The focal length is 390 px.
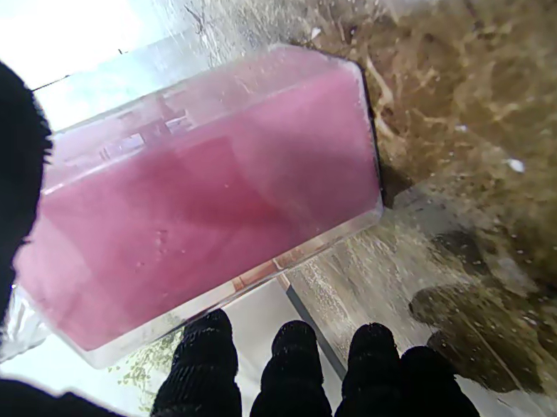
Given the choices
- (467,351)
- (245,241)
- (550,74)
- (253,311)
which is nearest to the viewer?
(550,74)

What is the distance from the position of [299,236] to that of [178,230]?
4.0 centimetres

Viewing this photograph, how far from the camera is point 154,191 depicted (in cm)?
9.1

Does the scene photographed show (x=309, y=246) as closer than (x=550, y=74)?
No

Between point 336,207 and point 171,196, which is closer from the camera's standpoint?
point 171,196

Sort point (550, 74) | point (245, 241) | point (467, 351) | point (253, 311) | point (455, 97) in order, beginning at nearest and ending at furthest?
point (550, 74) < point (455, 97) < point (245, 241) < point (467, 351) < point (253, 311)

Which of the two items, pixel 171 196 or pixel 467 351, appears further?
pixel 467 351

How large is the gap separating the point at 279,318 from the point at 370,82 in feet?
1.669

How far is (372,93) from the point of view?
0.114m

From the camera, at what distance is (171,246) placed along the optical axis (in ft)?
0.327

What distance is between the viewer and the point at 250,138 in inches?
3.93

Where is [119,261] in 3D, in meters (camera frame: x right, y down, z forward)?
(-0.039, 0.013, 0.094)

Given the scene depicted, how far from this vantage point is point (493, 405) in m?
0.140

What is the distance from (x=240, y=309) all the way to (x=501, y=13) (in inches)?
22.69

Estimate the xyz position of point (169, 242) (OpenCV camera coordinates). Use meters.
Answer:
(-0.028, 0.009, 0.099)

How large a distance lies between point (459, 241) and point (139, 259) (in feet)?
0.285

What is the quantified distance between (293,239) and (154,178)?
49 mm

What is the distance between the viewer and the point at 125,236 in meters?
0.093

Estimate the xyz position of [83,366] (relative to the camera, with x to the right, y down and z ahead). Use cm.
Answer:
(-30.1, 24.5, 59.1)

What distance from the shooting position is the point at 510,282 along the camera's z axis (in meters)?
0.099

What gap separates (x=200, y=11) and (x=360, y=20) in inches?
6.58

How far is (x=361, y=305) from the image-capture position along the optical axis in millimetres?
231

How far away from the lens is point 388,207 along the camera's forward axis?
140 millimetres
